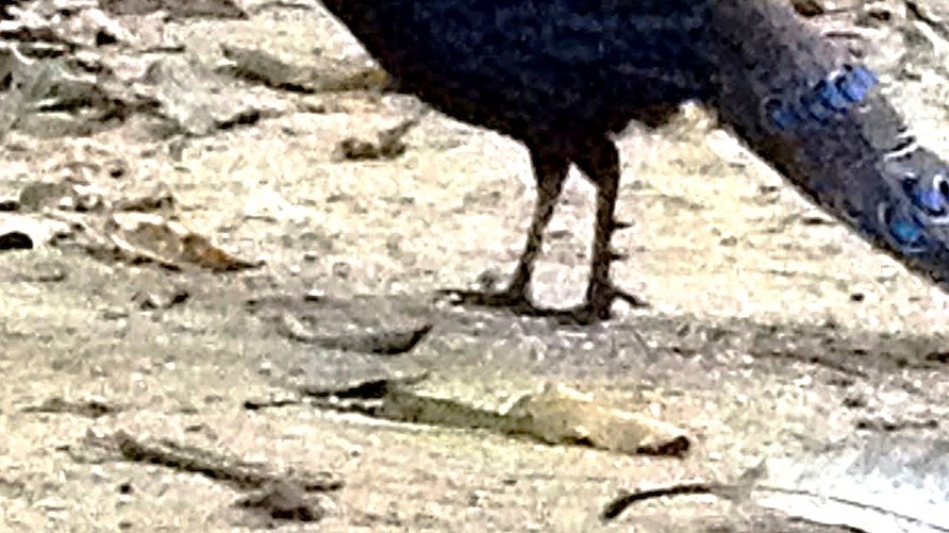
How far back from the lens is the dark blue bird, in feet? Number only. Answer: 7.3
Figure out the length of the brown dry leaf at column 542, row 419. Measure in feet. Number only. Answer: 0.5
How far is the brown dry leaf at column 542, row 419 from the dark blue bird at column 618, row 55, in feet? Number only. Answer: 0.6
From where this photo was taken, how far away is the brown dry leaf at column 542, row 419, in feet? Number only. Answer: 7.2
